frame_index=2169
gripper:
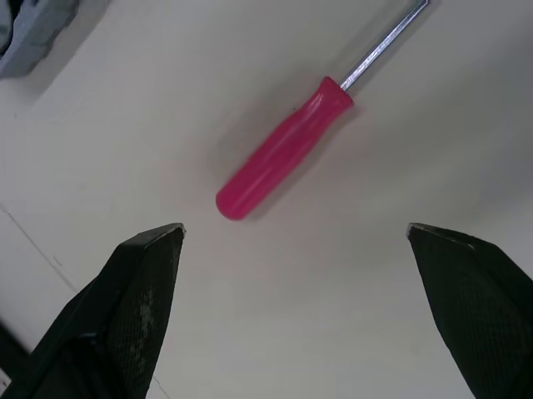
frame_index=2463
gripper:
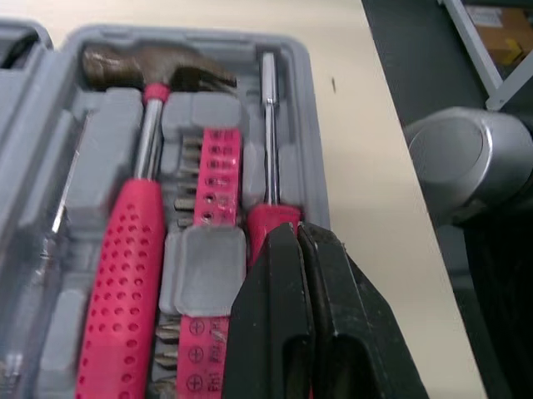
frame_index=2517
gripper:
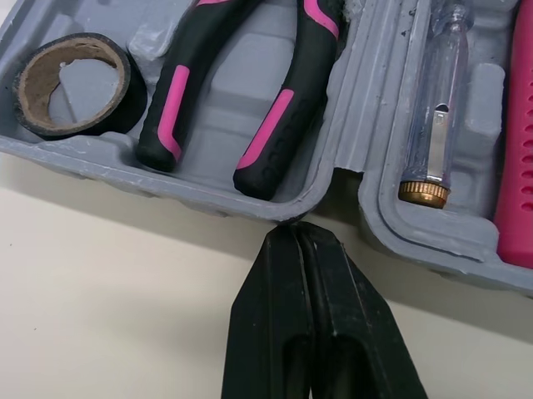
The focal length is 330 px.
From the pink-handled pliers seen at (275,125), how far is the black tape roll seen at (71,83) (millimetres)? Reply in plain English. I get 76 millimeters.
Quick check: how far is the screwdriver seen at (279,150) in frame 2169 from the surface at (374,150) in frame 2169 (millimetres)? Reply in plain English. About 46 millimeters apart.
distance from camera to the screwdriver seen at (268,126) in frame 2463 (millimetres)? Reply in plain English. Its depth is about 146 millimeters.
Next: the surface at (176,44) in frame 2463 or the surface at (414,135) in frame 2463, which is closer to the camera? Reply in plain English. The surface at (176,44) in frame 2463 is closer to the camera.
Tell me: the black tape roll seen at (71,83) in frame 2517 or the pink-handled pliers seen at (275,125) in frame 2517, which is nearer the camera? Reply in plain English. That would be the pink-handled pliers.
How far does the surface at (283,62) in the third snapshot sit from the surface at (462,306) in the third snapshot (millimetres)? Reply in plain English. About 93 millimeters.
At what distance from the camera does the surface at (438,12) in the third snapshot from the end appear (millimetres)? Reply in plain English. 133 millimeters.
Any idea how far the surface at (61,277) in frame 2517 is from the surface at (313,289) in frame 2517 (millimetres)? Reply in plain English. ~83 millimeters
